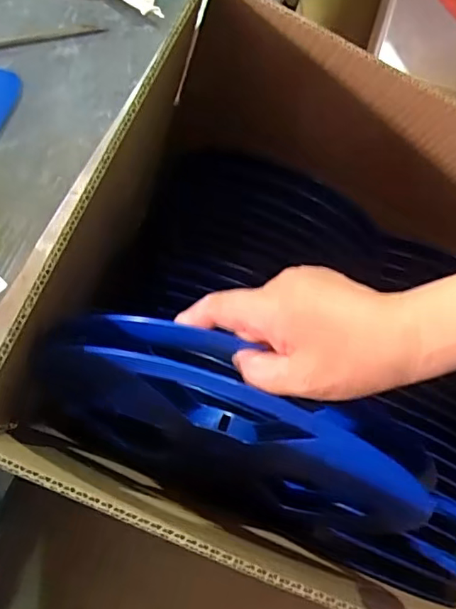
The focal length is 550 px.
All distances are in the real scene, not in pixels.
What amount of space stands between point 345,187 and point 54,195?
0.315m

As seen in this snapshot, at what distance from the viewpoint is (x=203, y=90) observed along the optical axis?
0.517 m

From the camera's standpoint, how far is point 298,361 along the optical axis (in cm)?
29.2

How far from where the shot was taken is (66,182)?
574 mm

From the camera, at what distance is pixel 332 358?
0.287 metres

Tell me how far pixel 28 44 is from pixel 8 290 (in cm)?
28.9

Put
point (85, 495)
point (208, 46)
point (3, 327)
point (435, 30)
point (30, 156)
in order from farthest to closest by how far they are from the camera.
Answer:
point (435, 30) > point (30, 156) > point (3, 327) > point (208, 46) > point (85, 495)

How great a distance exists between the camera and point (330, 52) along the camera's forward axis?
418 millimetres

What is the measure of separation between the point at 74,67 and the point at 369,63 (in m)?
0.340

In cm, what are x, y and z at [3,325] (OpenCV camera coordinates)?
(-21.4, 2.0, 52.2)

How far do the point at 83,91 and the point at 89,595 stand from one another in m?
0.694

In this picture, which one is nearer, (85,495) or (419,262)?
(85,495)

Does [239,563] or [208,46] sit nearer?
[239,563]

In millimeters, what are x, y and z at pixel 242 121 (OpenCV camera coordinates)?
(14, -185, 546)

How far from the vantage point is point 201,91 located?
0.520 meters

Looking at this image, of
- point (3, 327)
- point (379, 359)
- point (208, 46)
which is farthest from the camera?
point (3, 327)

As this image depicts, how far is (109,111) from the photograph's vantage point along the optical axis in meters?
0.576

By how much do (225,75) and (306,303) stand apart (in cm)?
28.7

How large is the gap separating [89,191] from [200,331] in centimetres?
10.3

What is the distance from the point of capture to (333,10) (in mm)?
1232

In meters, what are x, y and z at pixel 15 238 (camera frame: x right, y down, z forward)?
(-0.218, -0.068, 0.558)

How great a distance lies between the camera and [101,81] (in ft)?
1.935
